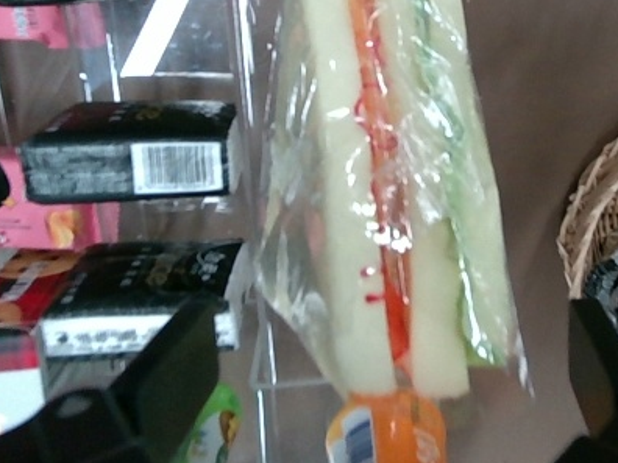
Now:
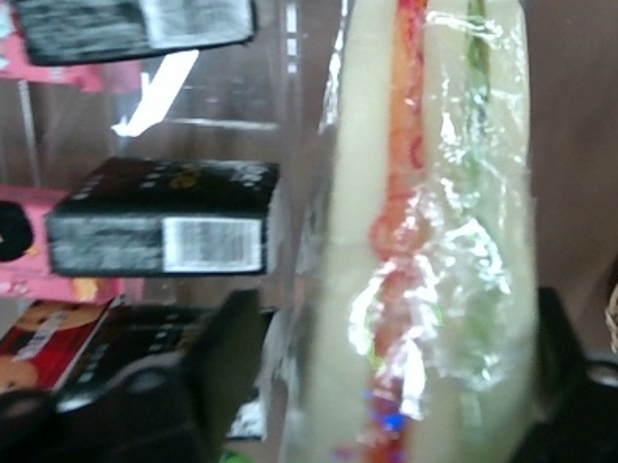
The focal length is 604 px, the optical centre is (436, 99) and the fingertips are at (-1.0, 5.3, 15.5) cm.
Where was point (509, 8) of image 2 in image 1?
out of view
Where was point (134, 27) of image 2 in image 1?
out of view
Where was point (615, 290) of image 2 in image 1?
[565, 220]
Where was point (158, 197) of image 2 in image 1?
[125, 127]
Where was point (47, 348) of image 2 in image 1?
[29, 291]
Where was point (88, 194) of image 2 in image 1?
[58, 127]
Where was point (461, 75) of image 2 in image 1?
out of view
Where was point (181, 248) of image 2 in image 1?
[149, 172]
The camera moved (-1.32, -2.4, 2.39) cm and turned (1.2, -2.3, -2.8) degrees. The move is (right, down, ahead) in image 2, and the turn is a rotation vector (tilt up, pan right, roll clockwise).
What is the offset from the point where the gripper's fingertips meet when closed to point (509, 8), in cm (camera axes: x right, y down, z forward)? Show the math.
In image 1: out of view, so can't triangulate
Depth by eye ≈ 16.9 cm
Right of the camera = (x − centre x) × depth ÷ focal length = (509 − 436) × 16.9 ÷ 604 = 2.0 cm
Down from the camera = (y − centre y) × depth ÷ focal length = (8 − 99) × 16.9 ÷ 604 = -2.5 cm
Offset = (right, down, depth) − fingertips = (2.0, -2.5, 16.9) − (-1.0, 5.3, 15.5) = (3.0, -7.8, 1.4) cm
If I closed now, would that point be between the fingertips? no
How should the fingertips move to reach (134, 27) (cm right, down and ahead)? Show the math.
In image 1: out of view, so can't triangulate
Depth by eye ≈ 18.5 cm
Right of the camera = (x − centre x) × depth ÷ focal length = (134 − 436) × 18.5 ÷ 604 = -9.2 cm
Down from the camera = (y − centre y) × depth ÷ focal length = (27 − 99) × 18.5 ÷ 604 = -2.2 cm
Offset = (right, down, depth) − fingertips = (-9.2, -2.2, 18.5) − (-1.0, 5.3, 15.5) = (-8.2, -7.5, 3.0) cm
If I closed now, would that point be between the fingertips? no
